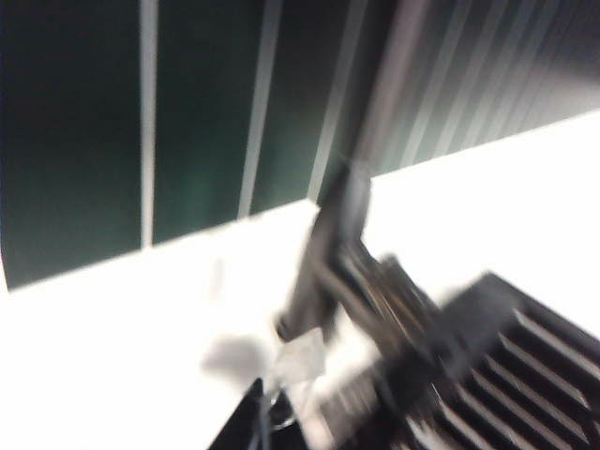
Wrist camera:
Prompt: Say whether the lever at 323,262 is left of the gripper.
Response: No.

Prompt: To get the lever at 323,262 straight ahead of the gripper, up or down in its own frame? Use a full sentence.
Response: For pointing at the lever at 323,262, the required vertical shift in the gripper's own frame is down.

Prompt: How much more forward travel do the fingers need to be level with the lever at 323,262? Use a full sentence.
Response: Along where the gripper points, the separation between its tips and the lever at 323,262 is 0.160m.

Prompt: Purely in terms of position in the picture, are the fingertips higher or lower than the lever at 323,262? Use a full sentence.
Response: In the picture, the fingertips appear lower than the lever at 323,262.

